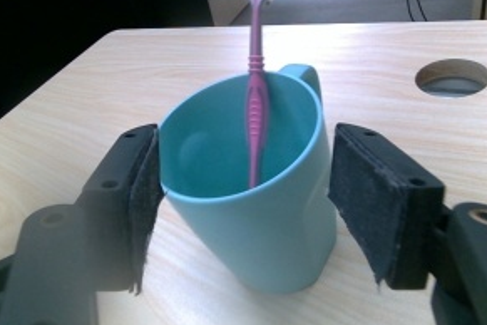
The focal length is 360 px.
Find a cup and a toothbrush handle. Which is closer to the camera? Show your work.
Cup: at (265, 225), depth ≈ 15.4 cm
Toothbrush handle: at (256, 94), depth ≈ 19.4 cm
Depths: 15.4 < 19.4
Closer to the camera: cup
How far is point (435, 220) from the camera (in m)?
0.07
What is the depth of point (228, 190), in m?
0.24
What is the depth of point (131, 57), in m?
0.55
